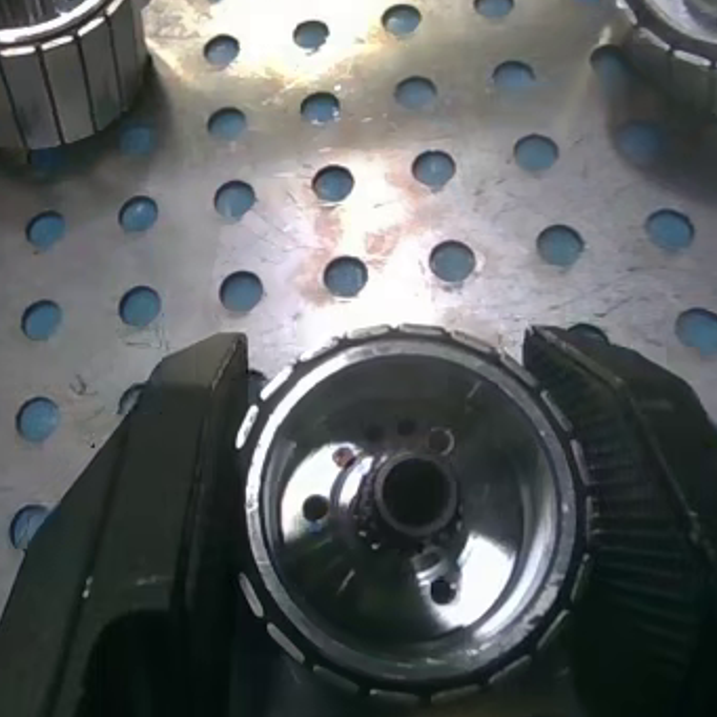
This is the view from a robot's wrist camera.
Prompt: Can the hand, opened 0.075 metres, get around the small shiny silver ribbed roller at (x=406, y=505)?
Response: Yes

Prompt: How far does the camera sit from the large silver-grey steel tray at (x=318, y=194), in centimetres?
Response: 13.0 centimetres

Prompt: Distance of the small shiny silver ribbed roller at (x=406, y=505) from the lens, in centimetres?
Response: 8.6 centimetres

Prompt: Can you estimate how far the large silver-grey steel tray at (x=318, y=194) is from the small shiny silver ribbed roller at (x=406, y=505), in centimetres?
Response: 5.8 centimetres

